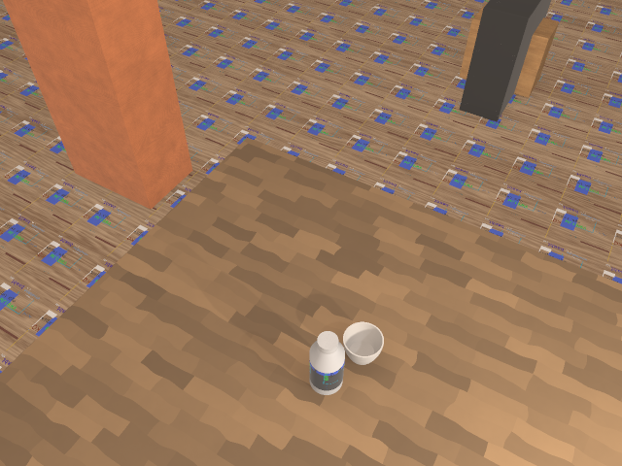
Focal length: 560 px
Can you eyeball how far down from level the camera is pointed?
48 deg.
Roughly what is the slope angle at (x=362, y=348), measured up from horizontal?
0 deg.
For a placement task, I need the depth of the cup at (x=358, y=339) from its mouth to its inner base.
3.9 centimeters.
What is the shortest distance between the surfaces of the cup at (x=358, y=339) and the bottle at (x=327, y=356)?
1.6 centimeters.
